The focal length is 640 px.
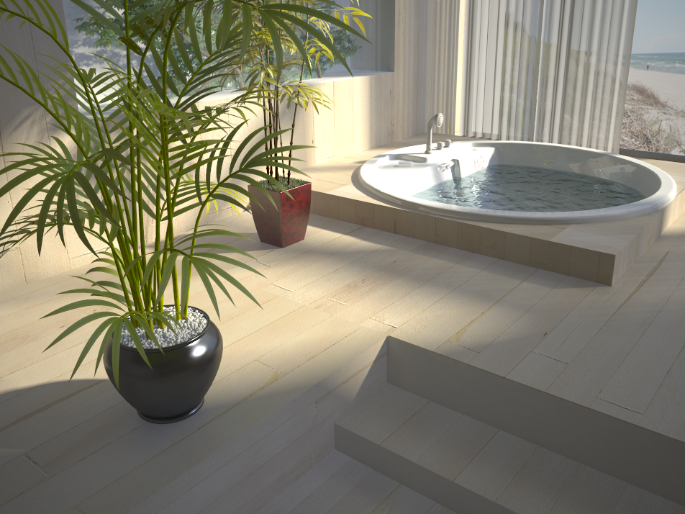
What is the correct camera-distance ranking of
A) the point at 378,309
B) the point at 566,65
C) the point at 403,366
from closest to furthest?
1. the point at 403,366
2. the point at 378,309
3. the point at 566,65

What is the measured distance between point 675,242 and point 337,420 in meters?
1.78

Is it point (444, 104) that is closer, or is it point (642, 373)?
point (642, 373)

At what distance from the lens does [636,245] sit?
2.55m

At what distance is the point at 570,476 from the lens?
5.59 ft

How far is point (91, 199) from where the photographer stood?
1139 millimetres

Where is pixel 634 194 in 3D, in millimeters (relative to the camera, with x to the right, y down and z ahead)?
(1569, -338, 3409)

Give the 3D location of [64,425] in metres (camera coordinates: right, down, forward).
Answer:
(-0.71, 0.43, 1.66)

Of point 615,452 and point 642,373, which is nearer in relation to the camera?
point 615,452

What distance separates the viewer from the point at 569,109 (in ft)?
14.2

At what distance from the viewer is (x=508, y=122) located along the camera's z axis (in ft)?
15.3

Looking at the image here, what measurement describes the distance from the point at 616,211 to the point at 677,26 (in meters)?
11.8

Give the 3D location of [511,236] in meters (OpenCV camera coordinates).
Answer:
(0.68, -0.08, 2.57)

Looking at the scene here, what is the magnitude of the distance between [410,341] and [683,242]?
151 centimetres

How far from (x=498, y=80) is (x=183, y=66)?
2.55 m

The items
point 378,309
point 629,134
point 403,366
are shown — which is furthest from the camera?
point 629,134

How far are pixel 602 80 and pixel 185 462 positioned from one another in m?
3.74

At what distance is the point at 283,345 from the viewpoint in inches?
79.4

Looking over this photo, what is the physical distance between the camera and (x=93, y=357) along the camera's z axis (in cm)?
197

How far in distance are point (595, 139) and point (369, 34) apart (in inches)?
67.0

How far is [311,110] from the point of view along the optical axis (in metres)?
3.57

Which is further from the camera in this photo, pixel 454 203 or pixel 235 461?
pixel 454 203

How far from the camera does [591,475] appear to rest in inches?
67.1
